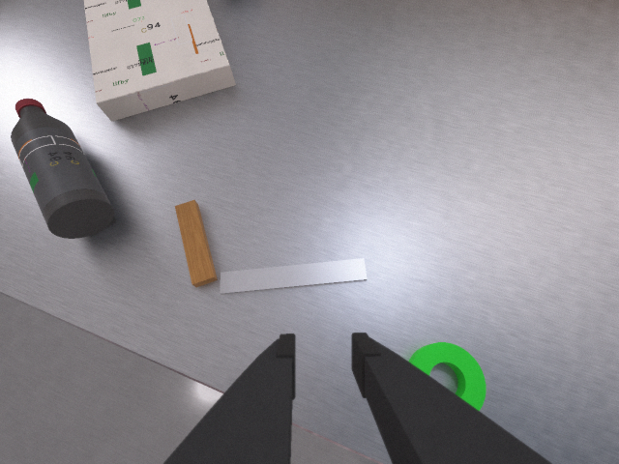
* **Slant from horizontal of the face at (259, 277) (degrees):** 0
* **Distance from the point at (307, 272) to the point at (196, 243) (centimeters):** 12.7
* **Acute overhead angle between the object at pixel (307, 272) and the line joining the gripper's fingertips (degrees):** 4
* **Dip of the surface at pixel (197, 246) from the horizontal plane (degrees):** 0
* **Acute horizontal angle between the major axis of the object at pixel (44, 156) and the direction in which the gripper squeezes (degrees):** 56
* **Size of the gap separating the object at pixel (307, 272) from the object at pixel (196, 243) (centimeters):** 0.4
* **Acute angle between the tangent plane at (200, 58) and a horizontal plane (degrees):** 0
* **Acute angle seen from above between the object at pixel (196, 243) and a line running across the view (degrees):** 70
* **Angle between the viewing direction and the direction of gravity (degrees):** 23
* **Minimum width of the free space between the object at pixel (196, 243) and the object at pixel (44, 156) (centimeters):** 6.7
